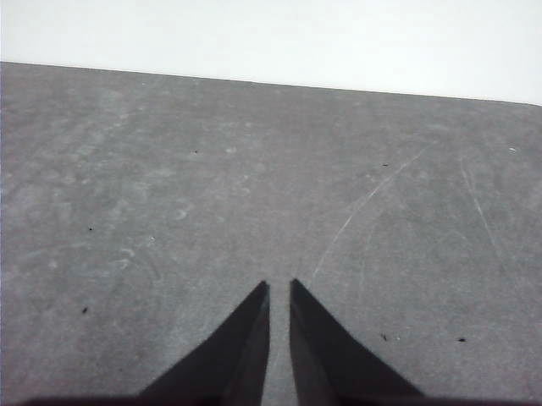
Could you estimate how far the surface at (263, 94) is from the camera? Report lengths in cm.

The depth is 64.1 cm.

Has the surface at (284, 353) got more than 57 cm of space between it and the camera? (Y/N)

N

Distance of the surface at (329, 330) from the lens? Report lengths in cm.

8.8 cm from the camera.

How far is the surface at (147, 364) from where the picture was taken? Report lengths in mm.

Maybe 223 mm.

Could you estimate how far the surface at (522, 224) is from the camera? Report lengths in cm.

37.9 cm.

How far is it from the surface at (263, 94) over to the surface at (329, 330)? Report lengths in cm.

I'd say 59.3 cm.

